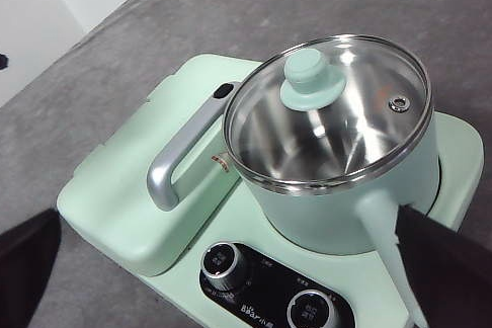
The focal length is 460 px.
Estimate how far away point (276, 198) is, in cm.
31.9
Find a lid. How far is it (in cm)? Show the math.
Position in the image: (328, 114)
Edge pixels: (227, 148), (428, 81)
Size in the image = √((428 - 227)² + (148 - 81)²) = 212 px
True size ≈ 15.2 cm
Depth = focal length · true size / size in the image = 460 · 15.2 / 212 = 33.0 cm
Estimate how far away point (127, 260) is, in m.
0.397
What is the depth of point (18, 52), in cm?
147.5
